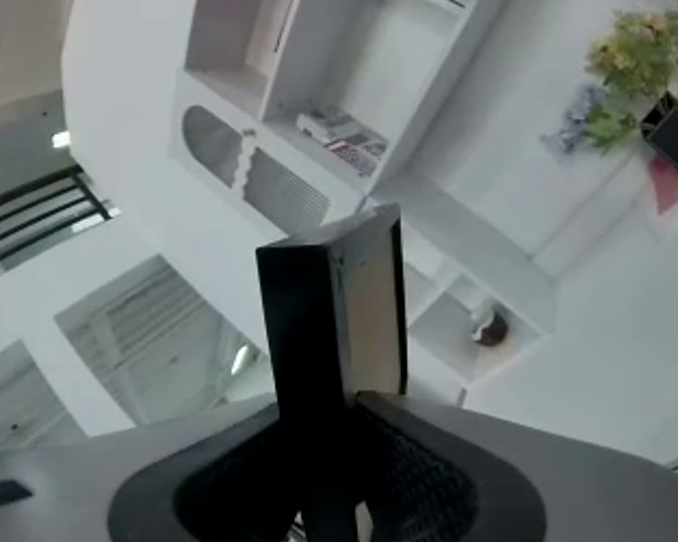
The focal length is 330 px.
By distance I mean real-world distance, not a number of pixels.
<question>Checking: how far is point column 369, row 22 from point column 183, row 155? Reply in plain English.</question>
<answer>distance from point column 369, row 22 to point column 183, row 155 is roughly 68 centimetres</answer>
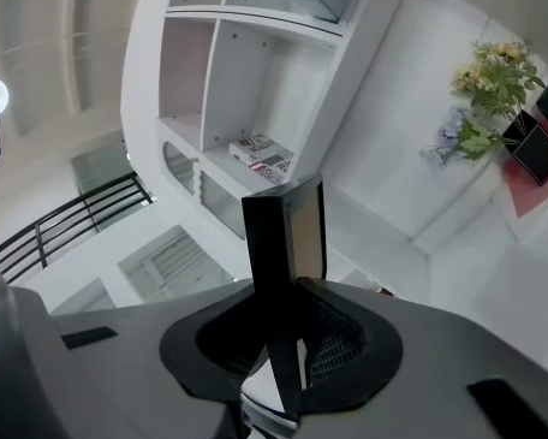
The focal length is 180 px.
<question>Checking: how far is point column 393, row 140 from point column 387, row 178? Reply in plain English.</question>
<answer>distance from point column 393, row 140 to point column 387, row 178 is roughly 12 centimetres</answer>
